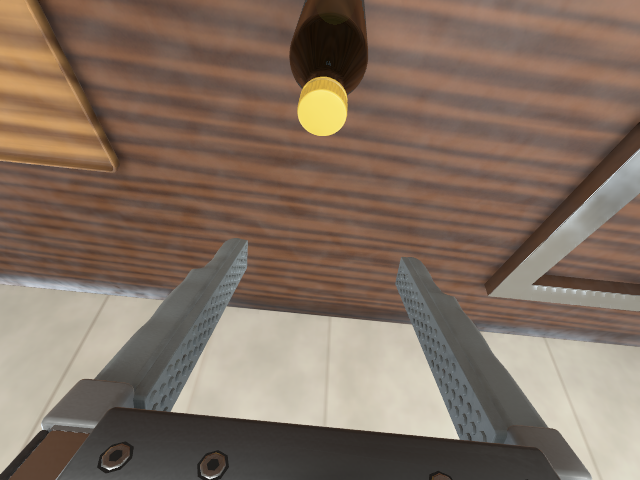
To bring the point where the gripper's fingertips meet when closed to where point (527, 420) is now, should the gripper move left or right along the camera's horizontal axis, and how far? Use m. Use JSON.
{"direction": "right", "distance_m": 0.049}

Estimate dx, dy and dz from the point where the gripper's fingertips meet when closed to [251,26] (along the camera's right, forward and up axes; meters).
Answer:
(-0.075, 0.167, 0.241)

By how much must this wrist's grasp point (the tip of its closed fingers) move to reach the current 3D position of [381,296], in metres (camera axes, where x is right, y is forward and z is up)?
(0.149, 0.595, -0.126)

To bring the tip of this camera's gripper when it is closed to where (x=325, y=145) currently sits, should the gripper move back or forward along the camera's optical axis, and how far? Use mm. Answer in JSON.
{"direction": "forward", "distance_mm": 275}

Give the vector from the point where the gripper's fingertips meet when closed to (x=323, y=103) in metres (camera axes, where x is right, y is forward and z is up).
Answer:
(0.000, 0.001, 0.086)

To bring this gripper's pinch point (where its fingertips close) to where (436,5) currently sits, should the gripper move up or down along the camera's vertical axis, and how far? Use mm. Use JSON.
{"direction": "up", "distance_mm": 245}

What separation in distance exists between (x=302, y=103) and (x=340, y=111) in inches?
0.83

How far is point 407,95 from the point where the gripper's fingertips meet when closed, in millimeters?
303

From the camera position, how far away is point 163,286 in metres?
0.80

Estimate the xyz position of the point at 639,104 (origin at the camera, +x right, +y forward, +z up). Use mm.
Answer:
(380, 371, 161)

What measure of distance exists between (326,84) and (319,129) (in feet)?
0.08

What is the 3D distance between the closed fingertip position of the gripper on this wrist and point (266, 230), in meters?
0.44

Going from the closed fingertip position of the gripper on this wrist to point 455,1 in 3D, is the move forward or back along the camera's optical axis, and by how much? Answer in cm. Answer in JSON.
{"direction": "forward", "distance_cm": 13.9}

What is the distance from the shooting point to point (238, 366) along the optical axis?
70.3 cm

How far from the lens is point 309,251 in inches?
25.19

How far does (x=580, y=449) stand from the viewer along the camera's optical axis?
65.5cm

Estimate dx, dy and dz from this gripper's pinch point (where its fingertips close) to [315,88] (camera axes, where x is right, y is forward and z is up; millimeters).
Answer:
(-4, -3, 92)

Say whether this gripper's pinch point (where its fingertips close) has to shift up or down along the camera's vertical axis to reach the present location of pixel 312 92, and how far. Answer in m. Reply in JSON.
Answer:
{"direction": "up", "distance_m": 0.090}

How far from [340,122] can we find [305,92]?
0.082ft

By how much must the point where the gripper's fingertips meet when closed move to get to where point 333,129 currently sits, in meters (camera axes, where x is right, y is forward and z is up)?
(0.006, 0.012, 0.076)
